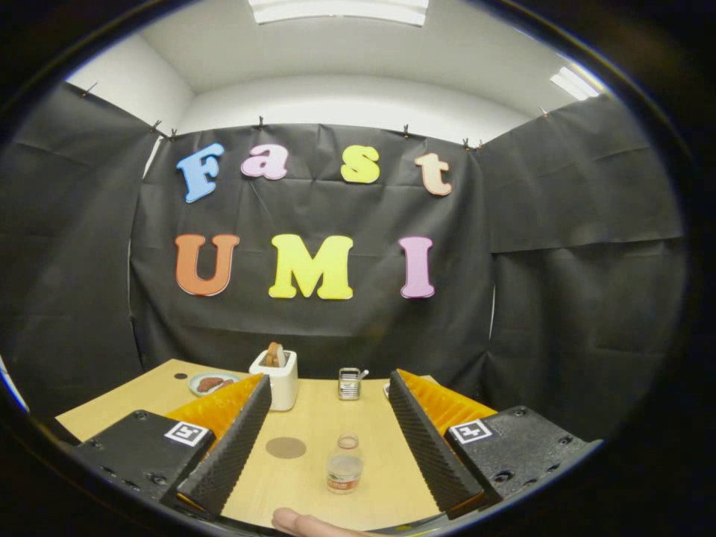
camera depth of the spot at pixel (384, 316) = 103.5 cm.
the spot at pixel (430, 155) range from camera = 120.6 cm.
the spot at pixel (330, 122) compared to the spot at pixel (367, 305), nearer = The spot at pixel (367, 305).
